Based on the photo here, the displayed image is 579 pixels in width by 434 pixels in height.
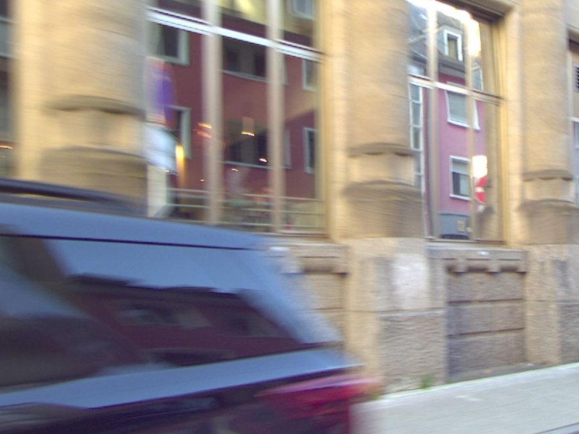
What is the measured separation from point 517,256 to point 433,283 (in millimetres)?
2268

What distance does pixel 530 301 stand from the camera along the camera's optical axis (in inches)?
363

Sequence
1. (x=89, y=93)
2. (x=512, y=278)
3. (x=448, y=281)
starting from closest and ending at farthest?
(x=89, y=93) < (x=448, y=281) < (x=512, y=278)

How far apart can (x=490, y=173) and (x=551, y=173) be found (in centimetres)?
116

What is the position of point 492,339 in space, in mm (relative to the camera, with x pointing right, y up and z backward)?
(2947, -1709, -8821)

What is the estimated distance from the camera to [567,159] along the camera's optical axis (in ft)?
36.1

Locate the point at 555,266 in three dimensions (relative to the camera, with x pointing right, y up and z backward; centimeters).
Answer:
(394, -69, -890)

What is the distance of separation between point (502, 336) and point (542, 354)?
73 cm

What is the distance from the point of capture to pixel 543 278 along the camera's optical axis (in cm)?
909

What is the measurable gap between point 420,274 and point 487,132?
3.93m

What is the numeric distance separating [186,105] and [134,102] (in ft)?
1.59

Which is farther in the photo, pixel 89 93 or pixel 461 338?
pixel 461 338

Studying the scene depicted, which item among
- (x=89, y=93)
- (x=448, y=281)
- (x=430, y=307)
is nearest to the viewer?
(x=89, y=93)

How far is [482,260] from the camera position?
876 centimetres

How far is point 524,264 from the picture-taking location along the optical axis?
9.21m

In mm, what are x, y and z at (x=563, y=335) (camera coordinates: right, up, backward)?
(4016, -1652, -8770)

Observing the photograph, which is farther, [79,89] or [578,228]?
[578,228]

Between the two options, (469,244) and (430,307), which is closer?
(430,307)

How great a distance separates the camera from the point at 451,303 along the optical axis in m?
8.50

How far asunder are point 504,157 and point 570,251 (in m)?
1.80

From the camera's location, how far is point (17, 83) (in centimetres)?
637

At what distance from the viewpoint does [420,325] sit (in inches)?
291

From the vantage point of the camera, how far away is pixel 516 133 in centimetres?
967
